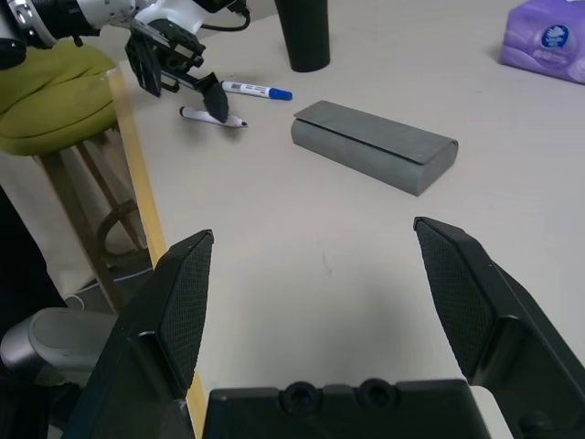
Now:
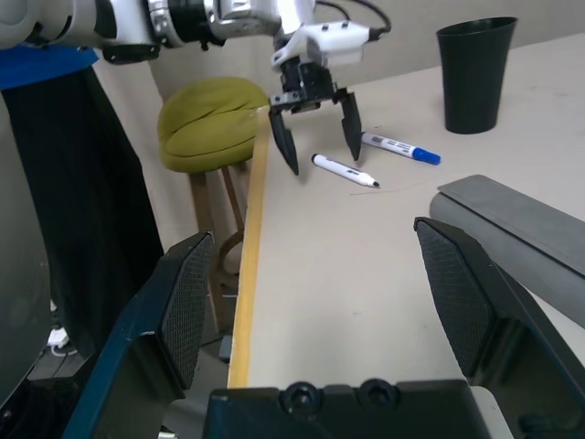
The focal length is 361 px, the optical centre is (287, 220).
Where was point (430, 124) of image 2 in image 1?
[279, 67]
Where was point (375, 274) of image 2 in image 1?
[260, 192]
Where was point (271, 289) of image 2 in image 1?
[176, 224]
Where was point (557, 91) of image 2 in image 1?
[369, 29]
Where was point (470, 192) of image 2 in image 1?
[318, 114]
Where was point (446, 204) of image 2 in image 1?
[303, 127]
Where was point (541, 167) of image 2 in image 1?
[366, 90]
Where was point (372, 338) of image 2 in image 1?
[268, 235]
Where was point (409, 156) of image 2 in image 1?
[266, 97]
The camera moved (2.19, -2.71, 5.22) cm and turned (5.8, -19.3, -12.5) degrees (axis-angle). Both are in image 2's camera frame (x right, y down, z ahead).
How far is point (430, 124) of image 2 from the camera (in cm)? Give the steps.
Match in image 1: (279, 67)
Lens distortion: small
With the camera's turn undone = (279, 67) rotated by (-5.8, 19.3, 12.5) degrees = (433, 116)
Parallax in y = 116 - 124 = -8 px, too small to triangulate
Estimated depth ~ 50.2 cm
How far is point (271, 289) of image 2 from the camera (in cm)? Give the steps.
Match in image 1: (176, 224)
Lens distortion: small
With the camera's turn undone = (176, 224) rotated by (-5.8, 19.3, 12.5) degrees = (298, 250)
Parallax in y = 250 - 289 = -39 px
Pixels from centre = 250 - 220 = 30 px
Depth = (focal length * move down - pixels from centre * move ahead) / parallax = (361 * (-2.71) - 30 * 5.22) / (-39) = (-978.31 - 156.6) / (-39) = -1134.91 / (-39) = 29.1 cm
